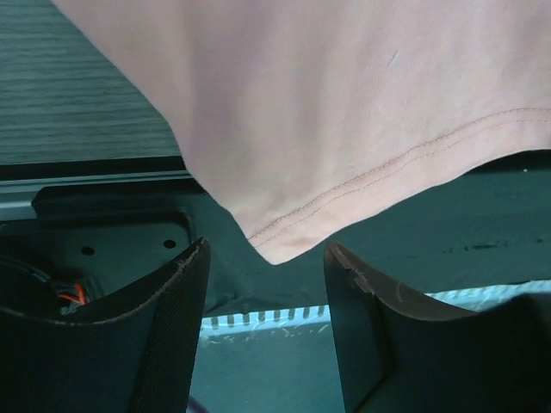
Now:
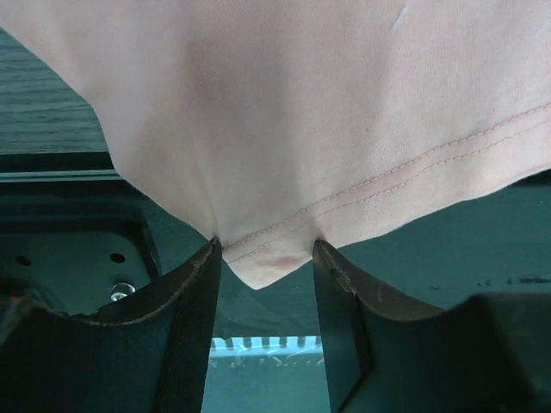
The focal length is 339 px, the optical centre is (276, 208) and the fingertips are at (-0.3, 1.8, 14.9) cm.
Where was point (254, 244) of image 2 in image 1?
[278, 227]
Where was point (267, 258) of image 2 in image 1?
[288, 239]
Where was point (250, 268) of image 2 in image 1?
[274, 248]
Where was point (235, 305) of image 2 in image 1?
[257, 281]
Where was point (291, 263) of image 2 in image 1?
[306, 243]
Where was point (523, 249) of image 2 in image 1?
[475, 222]
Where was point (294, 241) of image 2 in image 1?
[310, 224]
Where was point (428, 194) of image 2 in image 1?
[408, 182]
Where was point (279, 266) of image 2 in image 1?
[297, 245]
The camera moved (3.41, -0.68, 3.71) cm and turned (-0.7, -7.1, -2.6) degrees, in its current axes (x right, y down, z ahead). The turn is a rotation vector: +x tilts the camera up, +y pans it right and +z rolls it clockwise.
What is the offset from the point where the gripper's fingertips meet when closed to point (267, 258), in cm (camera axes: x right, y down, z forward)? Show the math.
Match in image 1: (288, 239)
Lens distortion: small
Corrected for the turn = (288, 239) rotated by (0.7, 7.1, 2.6) degrees = (329, 237)
Parallax in x = 329 - 267 = 62 px
Pixels from centre = 329 - 276 = 53 px
Depth = (focal length · move right - pixels from centre · move ahead) / parallax = (339 · 3.41 - 53 · 3.71) / 62 = (1155.99 - 196.63) / 62 = 959.36 / 62 = 15.5 cm
Right of the camera = (x - centre x) · depth / focal length = (267 - 276) · 15.5 / 339 = -0.4 cm
Down from the camera = (y - centre y) · depth / focal length = (258 - 208) · 15.5 / 339 = 2.3 cm
From the fingertips = (right, down, depth) - fingertips = (-0.4, 2.3, 15.5) - (-0.3, 1.8, 14.9) = (-0.1, 0.5, 0.6) cm
If I closed now, would that point be between the fingertips? yes
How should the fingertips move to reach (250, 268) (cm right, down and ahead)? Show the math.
Match in image 1: (274, 248)
Lens distortion: small
Corrected for the turn = (274, 248) rotated by (0.7, 7.1, 2.6) degrees = (314, 245)
Parallax in x = 314 - 250 = 64 px
Pixels from centre = 314 - 276 = 38 px
Depth = (focal length · move right - pixels from centre · move ahead) / parallax = (339 · 3.41 - 38 · 3.71) / 64 = (1155.99 - 140.98) / 64 = 1015.01 / 64 = 15.9 cm
Right of the camera = (x - centre x) · depth / focal length = (250 - 276) · 15.9 / 339 = -1.2 cm
Down from the camera = (y - centre y) · depth / focal length = (268 - 208) · 15.9 / 339 = 2.8 cm
From the fingertips = (right, down, depth) - fingertips = (-1.2, 2.8, 15.9) - (-0.3, 1.8, 14.9) = (-0.9, 1.0, 1.0) cm
If I closed now, would that point be between the fingertips? maybe
